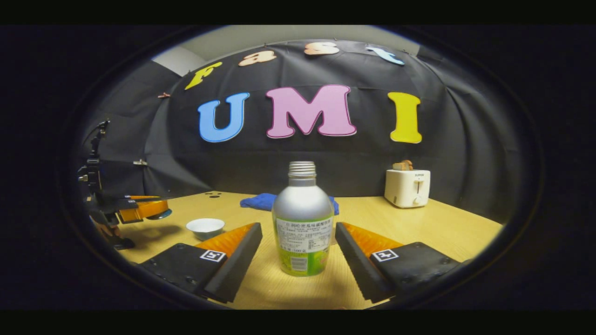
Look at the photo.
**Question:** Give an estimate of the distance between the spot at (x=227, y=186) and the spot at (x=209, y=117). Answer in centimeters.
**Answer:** I'd say 41.9 cm.

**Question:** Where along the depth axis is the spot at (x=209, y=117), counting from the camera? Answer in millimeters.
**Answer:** I'd estimate 598 mm.

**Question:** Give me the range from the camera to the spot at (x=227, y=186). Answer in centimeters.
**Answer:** Looks like 71.4 cm.

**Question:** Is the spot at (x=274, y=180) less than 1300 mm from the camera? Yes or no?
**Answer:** Yes.

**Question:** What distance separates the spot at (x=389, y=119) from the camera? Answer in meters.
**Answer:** The depth is 0.521 m.

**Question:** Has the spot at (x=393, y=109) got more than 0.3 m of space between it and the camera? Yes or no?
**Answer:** Yes.

